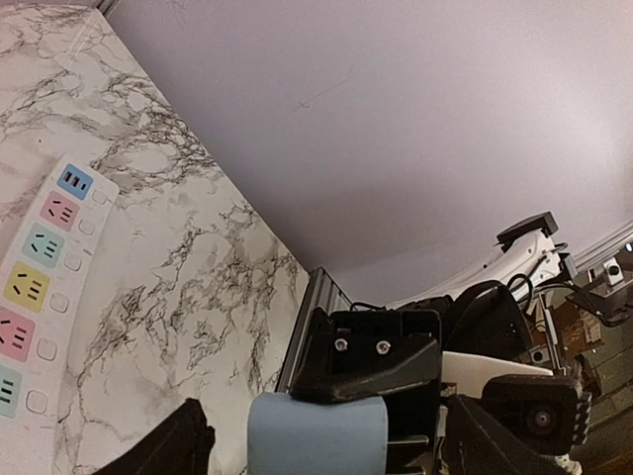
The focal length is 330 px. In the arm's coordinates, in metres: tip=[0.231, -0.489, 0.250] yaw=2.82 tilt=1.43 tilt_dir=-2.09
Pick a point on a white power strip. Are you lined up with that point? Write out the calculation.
White power strip: pixel (46, 261)
Where the gripper would land if lowered vertically: (326, 418)
Offset right in the image ≈ -0.107 m
Offset up in the image ≈ 0.119 m
Image right, in the arm's axes = (cos(yaw), sin(yaw)) = (cos(2.82), sin(2.82)) = (-0.949, 0.316)
Image up, in the arm's axes = (-sin(yaw), cos(yaw)) = (-0.316, -0.949)
Move = offset right × image right + offset up × image up = -0.107 × (-0.949, 0.316) + 0.119 × (-0.316, -0.949) = (0.064, -0.147) m
Goal = tip + move = (0.231, -0.489) + (0.064, -0.147) = (0.295, -0.636) m
Distance to move = √(0.064² + (-0.147)²) = 0.160 m
Lined up (within 0.02 m)? 0.160 ≥ 0.02, so no
